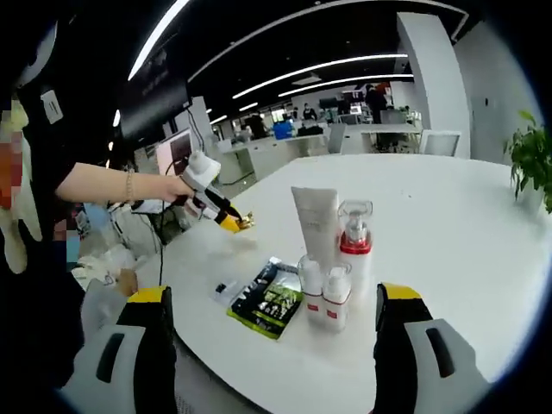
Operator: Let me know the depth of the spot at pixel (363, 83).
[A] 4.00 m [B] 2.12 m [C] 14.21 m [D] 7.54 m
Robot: A
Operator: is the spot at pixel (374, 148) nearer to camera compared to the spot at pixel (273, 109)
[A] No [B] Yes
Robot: B
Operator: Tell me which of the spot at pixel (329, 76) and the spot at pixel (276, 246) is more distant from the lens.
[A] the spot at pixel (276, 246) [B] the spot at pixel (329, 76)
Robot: B
